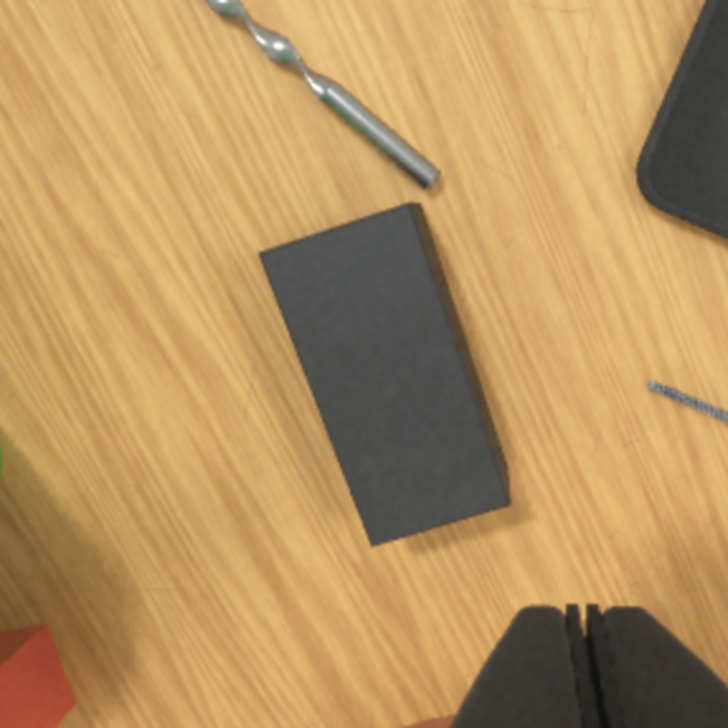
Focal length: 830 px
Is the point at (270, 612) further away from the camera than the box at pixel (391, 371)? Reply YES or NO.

YES

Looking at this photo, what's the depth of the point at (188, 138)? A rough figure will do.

23 cm

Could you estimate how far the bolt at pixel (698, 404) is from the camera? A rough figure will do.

21 cm

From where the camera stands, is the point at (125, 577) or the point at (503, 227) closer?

the point at (503, 227)

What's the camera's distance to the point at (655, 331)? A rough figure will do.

22 cm

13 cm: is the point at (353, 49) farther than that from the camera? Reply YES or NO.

YES

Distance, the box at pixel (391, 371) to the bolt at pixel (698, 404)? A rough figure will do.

9 cm

